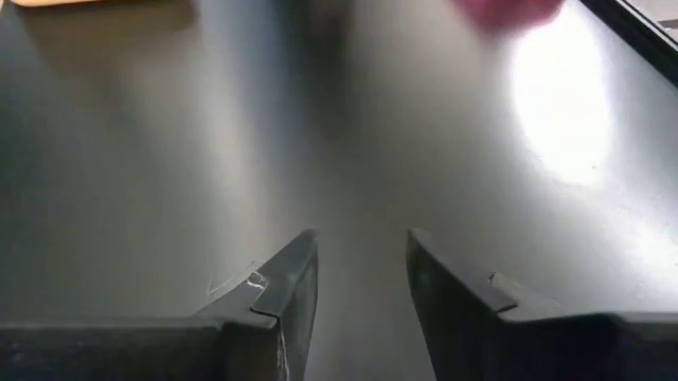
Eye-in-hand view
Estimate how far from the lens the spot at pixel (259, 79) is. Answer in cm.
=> 34.4 centimeters
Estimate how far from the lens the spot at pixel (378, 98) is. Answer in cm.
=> 34.1 centimeters
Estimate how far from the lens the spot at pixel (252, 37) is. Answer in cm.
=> 37.8 centimeters
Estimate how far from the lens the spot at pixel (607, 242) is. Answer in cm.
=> 27.4 centimeters
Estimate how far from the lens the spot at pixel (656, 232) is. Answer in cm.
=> 28.2 centimeters
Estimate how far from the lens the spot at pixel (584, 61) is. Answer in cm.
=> 39.3 centimeters
